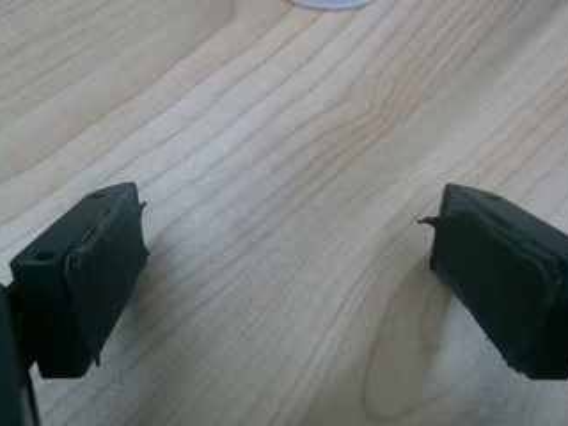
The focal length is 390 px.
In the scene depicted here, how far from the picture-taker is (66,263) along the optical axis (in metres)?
0.061

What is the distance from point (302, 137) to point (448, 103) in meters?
0.050

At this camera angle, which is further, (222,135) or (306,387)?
(222,135)

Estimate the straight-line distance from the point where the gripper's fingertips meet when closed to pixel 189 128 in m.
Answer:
0.046

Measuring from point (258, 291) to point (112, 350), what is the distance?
3.8 cm

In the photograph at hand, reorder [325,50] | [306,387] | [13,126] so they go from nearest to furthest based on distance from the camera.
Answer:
[306,387] → [13,126] → [325,50]

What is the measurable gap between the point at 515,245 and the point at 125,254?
0.076m

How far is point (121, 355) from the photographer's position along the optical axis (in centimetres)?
8.9

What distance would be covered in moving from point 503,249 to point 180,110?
3.77 inches

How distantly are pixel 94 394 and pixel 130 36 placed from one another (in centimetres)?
11.6

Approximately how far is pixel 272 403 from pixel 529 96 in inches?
4.92

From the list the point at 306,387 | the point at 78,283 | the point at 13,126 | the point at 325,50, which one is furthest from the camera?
the point at 325,50

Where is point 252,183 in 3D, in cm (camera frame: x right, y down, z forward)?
(-0.9, -0.8, 11.1)

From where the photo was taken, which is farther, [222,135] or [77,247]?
[222,135]

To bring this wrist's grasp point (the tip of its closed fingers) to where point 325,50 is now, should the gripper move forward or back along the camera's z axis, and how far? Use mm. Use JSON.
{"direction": "forward", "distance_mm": 22}

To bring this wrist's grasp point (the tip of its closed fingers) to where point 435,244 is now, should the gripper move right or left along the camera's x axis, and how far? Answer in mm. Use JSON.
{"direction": "right", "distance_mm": 36}

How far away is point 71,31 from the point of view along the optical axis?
5.21 inches

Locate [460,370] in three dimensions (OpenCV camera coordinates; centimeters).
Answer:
(4.2, 3.7, 9.4)

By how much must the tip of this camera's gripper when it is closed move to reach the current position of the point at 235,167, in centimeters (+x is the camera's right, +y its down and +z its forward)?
(-1.7, -2.0, 0.0)

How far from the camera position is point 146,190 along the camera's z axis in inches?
4.26

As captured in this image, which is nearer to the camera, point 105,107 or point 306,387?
point 306,387

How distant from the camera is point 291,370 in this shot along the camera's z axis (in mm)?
91

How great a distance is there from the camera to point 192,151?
11.5 cm

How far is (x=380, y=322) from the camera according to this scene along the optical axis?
0.097 meters

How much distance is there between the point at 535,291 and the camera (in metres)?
0.068

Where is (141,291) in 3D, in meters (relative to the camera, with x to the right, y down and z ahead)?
(-0.037, 0.020, 0.096)

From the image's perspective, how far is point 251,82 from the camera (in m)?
0.127
